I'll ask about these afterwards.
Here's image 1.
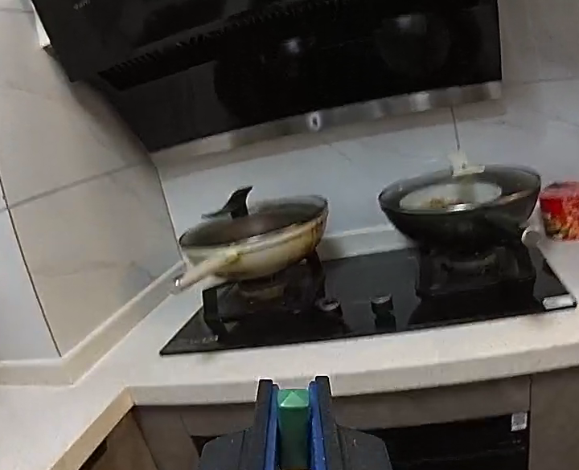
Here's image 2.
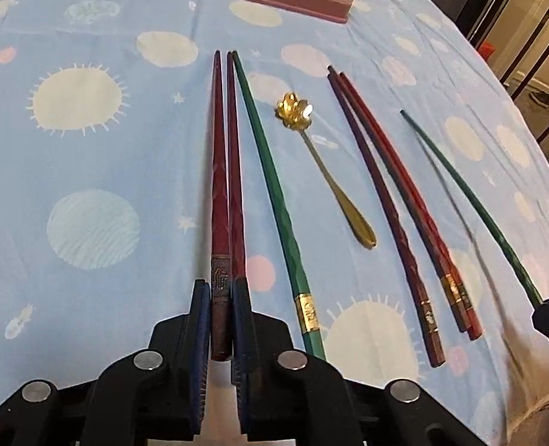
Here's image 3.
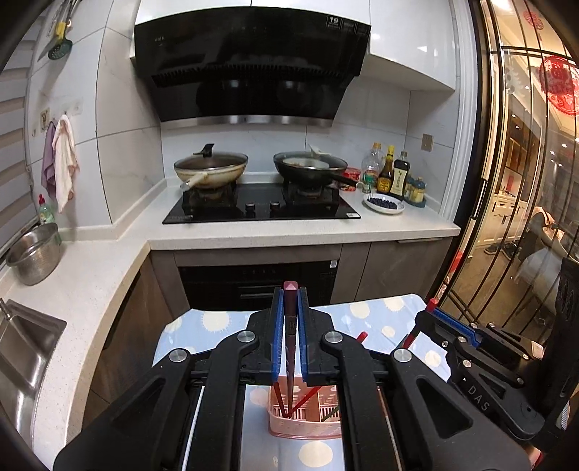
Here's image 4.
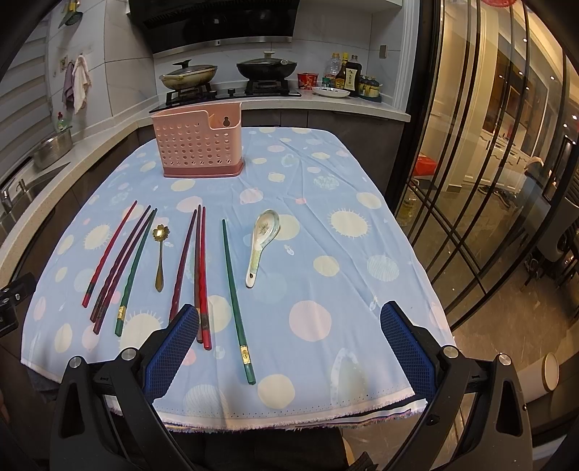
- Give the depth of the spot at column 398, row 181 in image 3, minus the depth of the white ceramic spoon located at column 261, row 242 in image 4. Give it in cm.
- 71.8 cm.
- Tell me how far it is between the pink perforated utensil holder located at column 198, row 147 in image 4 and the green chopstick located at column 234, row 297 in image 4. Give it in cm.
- About 31.1 cm.
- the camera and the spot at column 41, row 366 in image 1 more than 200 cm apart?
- No.
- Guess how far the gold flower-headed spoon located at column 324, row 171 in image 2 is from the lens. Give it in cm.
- About 23.6 cm.
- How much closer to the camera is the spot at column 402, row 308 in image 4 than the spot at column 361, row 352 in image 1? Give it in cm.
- 52.2 cm.
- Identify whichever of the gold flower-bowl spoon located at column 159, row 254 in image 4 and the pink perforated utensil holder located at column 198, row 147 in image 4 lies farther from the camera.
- The pink perforated utensil holder.
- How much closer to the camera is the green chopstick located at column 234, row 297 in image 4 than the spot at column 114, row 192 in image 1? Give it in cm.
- 89.7 cm.
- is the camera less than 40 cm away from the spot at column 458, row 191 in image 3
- No.
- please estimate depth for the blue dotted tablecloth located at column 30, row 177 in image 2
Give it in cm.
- About 16.8 cm.
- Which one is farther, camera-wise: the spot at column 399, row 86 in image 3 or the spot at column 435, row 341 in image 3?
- The spot at column 399, row 86 in image 3.
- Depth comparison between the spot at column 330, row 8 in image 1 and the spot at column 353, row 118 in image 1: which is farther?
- The spot at column 353, row 118 in image 1.
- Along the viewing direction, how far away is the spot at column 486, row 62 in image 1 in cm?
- About 99.6 cm.
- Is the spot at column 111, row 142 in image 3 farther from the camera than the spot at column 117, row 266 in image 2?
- Yes.
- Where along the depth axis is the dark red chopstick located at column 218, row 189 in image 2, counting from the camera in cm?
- About 19.8 cm.
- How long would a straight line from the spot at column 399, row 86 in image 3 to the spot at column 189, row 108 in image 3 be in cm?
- About 120.6 cm.
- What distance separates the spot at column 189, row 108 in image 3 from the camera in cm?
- About 85.6 cm.
